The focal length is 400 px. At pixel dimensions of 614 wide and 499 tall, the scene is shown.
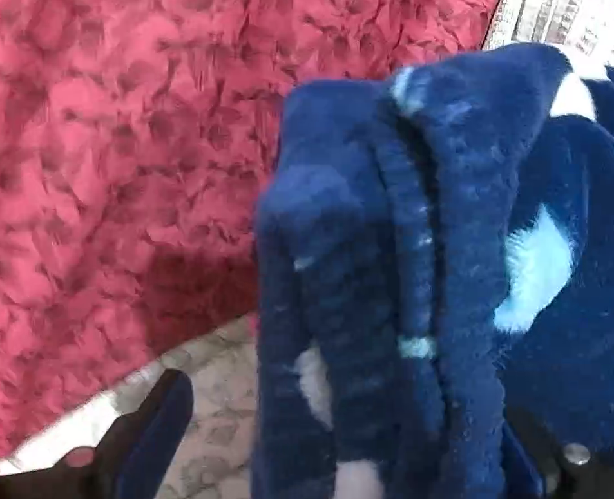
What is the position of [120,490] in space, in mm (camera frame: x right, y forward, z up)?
(-40, 65, -50)

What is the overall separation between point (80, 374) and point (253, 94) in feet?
0.575

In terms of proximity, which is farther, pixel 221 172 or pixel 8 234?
pixel 221 172

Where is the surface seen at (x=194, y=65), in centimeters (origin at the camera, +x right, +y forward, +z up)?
(-5.1, 15.9, 8.3)

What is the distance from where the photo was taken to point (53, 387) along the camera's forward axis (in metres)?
0.177

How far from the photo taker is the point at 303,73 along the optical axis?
0.637 feet

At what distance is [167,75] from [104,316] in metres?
0.123

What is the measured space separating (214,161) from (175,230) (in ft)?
0.129

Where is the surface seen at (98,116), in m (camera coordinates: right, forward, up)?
(-0.088, 0.143, 0.057)

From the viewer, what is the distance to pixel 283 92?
193 millimetres

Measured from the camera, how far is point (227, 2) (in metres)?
0.153

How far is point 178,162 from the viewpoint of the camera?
17.6 centimetres

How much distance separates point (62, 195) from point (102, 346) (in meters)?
0.087

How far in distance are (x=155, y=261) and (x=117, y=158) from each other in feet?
0.189

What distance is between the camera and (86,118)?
5.53 inches

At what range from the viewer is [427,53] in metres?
0.234

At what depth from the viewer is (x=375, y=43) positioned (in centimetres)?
21.1

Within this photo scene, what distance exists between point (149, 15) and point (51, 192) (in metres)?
0.085

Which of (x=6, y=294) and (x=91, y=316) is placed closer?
(x=6, y=294)

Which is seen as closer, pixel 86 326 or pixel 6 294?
pixel 6 294

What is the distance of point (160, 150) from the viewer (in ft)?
0.552
